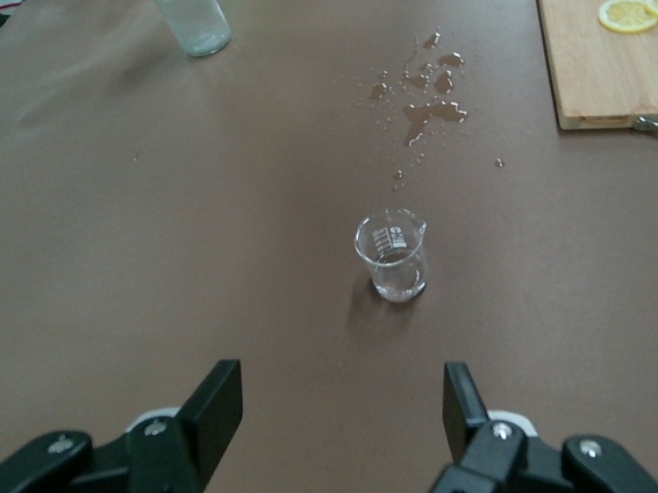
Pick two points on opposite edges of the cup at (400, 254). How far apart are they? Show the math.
Actual span ≈ 4.8 cm
Opposite edges: (361, 256), (425, 254)
Apparent span = sqrt((425 - 361)^2 + (256 - 254)^2) = 64 px
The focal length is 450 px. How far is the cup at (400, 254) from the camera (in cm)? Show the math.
Depth = focal length * actual span / apparent span = 450 * 4.8 / 64 = 33.8 cm
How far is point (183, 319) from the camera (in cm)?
37.3
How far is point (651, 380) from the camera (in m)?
0.281
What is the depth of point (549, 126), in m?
0.422
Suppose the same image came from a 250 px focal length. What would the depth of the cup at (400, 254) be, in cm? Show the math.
Depth = focal length * actual span / apparent span = 250 * 4.8 / 64 = 18.8 cm
